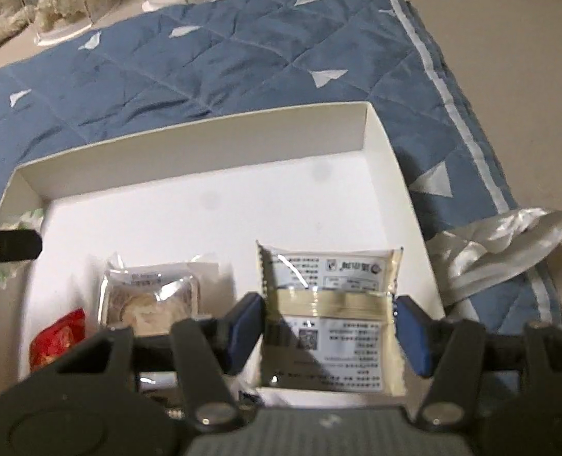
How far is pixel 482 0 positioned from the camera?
47.3 centimetres

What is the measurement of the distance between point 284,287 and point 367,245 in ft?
0.45

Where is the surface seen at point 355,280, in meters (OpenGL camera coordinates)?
(0.026, -0.019, -0.134)

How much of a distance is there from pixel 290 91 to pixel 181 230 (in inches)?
7.03

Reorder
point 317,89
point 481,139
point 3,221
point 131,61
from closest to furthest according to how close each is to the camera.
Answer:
point 3,221, point 481,139, point 317,89, point 131,61

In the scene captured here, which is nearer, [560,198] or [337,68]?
[560,198]

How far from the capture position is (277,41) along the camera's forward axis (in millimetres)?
411

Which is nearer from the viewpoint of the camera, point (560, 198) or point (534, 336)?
point (534, 336)

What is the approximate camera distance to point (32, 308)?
0.27 metres

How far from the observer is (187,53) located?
1.369 feet

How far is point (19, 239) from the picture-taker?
0.568ft

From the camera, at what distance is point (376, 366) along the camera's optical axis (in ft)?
0.41

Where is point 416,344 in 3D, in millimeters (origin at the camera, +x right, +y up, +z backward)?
(37, -33, -98)

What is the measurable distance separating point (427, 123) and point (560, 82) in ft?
0.75

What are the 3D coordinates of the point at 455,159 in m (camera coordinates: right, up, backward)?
(0.145, 0.058, -0.295)

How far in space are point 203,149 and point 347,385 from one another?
22.7cm

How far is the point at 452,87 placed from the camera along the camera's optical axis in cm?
34.7

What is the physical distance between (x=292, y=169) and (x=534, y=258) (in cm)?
19.5

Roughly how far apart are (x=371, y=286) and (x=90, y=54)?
0.52 m

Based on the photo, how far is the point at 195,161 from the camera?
308 mm

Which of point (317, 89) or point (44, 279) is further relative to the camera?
point (317, 89)

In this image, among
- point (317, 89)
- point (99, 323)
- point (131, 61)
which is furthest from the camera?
point (131, 61)

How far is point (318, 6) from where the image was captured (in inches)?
17.53
